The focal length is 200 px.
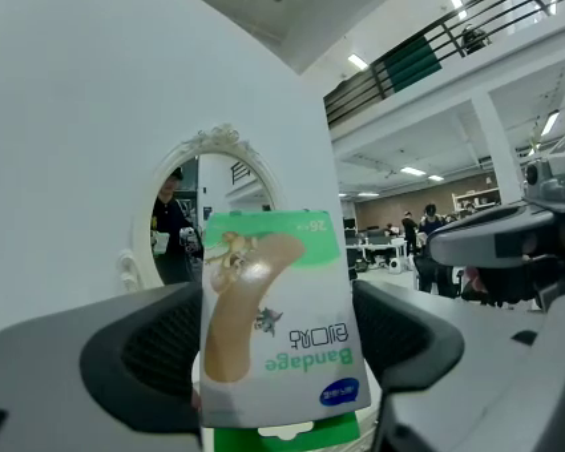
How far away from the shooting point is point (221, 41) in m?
0.685

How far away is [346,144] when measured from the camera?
3517 mm

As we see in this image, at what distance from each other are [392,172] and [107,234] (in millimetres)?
6021

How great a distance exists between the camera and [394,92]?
2.464 metres

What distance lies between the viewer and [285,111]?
0.896m

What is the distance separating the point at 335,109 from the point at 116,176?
13.699ft

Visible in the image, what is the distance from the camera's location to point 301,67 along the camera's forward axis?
4.324 meters

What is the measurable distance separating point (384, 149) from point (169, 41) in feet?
13.367

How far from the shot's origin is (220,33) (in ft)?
2.227

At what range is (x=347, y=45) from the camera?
11.782 feet

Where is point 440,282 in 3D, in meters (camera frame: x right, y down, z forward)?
(2.059, 0.822, 2.271)

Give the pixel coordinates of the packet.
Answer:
(278, 302)

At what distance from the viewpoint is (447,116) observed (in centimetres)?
218.1

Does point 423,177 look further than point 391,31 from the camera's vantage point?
Yes

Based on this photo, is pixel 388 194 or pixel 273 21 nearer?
pixel 273 21

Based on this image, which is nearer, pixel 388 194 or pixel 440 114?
pixel 440 114

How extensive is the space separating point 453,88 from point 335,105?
7.664 feet

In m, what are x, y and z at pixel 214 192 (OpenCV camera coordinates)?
(-0.254, -0.122, 0.717)
